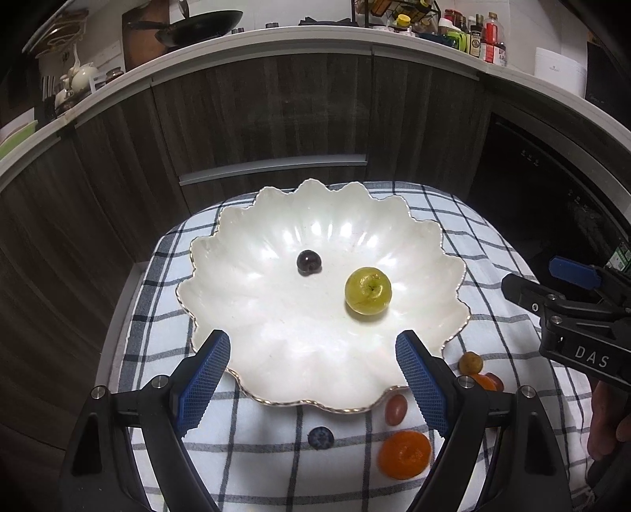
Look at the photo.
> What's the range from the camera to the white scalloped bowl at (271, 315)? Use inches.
10.1 inches, roughly.
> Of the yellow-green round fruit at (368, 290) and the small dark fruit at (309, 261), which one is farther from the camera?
The small dark fruit, by depth.
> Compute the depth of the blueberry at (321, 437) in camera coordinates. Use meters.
The camera is 0.166 meters from the blueberry at (321, 437).
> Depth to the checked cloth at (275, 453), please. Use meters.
Maybe 0.165 meters.
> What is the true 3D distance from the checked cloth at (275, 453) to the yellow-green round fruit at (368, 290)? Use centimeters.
The distance is about 17.7 centimeters.
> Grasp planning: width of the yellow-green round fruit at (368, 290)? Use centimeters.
4.7 centimeters wide.
